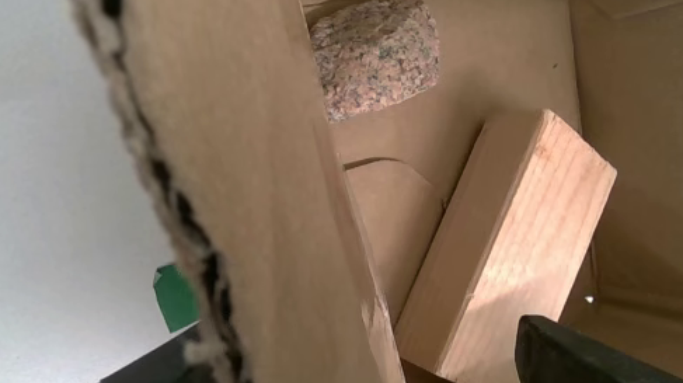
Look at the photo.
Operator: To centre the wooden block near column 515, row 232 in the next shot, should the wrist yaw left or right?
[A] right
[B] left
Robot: [A] right
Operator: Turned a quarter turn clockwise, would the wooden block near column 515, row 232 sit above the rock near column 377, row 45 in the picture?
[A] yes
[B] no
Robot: [B] no
